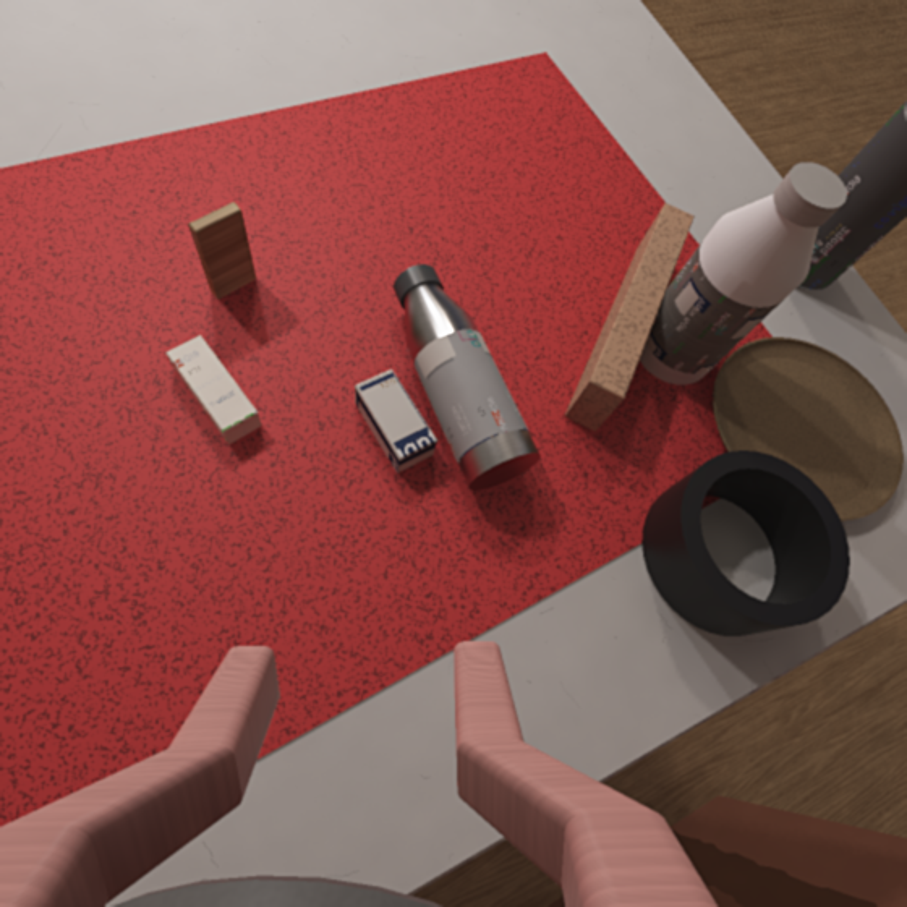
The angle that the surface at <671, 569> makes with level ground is 90 deg.
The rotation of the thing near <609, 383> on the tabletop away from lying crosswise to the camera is 65 deg.
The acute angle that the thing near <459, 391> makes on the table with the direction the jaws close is 68 deg.
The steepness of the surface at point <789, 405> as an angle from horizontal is 0 deg.
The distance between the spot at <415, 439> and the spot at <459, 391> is 38 millimeters.
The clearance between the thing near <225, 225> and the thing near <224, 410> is 39 millimeters.
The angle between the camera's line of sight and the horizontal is 65 deg.
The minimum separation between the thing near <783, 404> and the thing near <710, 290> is 5 millimeters.
